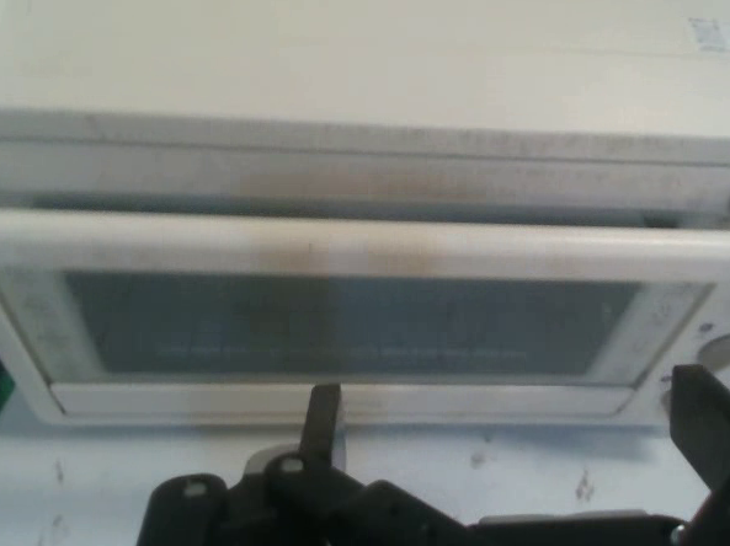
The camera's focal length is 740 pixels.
* **the spot at pixel <678, 25> camera range:** 371 millimetres
* **deeper object, the spot at pixel <541, 400> vs the spot at pixel <207, 269>:** The spot at pixel <541, 400>
* **the spot at pixel <505, 182> distance from viewpoint:** 339 millimetres
* **measured distance the spot at pixel <505, 182> to the spot at pixel <207, 269>:** 139 millimetres
* **the spot at pixel <720, 325> distance from viewpoint:** 413 millimetres
* **estimated depth of the spot at pixel <188, 91>:** 315 millimetres
* **the spot at pixel <216, 133> z-depth:** 313 millimetres
